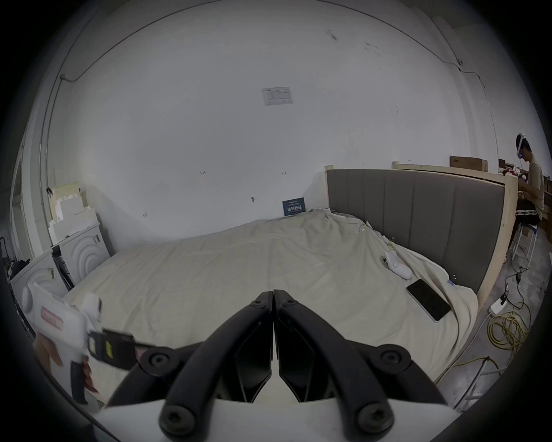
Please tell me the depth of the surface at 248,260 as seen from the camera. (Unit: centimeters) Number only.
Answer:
68.7
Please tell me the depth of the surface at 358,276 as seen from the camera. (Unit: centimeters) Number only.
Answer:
45.8
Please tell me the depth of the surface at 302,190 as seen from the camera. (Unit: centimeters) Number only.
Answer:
127.8
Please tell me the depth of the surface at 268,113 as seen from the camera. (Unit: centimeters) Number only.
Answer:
107.5
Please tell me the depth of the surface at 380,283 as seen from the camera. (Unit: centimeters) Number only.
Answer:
40.3
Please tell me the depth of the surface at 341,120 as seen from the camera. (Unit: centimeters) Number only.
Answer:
115.4
